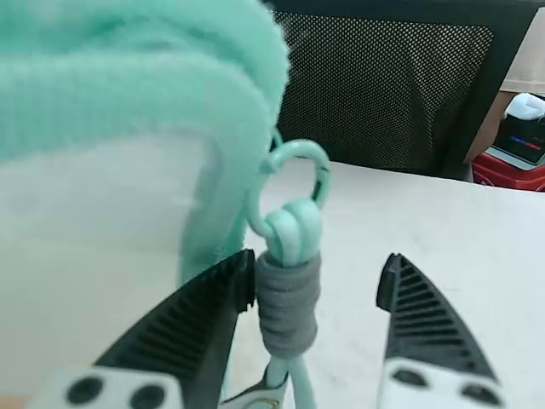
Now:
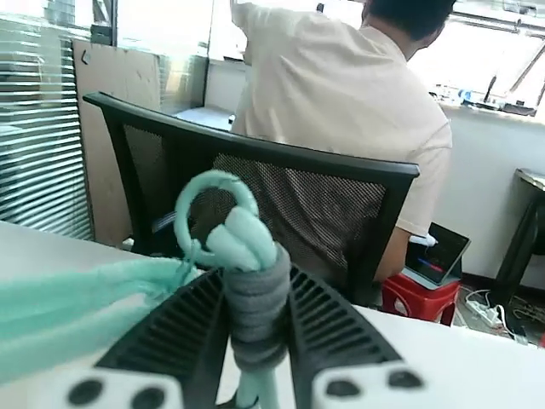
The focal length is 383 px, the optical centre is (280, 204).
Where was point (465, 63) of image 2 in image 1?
out of view
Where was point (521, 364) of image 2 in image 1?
out of view
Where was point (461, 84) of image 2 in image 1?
out of view
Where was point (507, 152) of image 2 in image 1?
out of view
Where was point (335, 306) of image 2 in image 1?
on the gripper
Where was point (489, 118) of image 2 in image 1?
out of view
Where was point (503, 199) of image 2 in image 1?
out of view
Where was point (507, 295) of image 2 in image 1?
out of view
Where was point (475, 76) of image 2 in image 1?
out of view
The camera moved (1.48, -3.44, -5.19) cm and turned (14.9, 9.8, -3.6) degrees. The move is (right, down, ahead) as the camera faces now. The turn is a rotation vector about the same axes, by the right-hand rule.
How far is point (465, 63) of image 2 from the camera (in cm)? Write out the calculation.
Match in image 1: out of view, so can't triangulate
Depth by eye ~ 206.8 cm
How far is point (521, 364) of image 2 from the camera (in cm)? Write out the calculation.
Match in image 1: out of view, so can't triangulate
Depth by eye ~ 45.5 cm
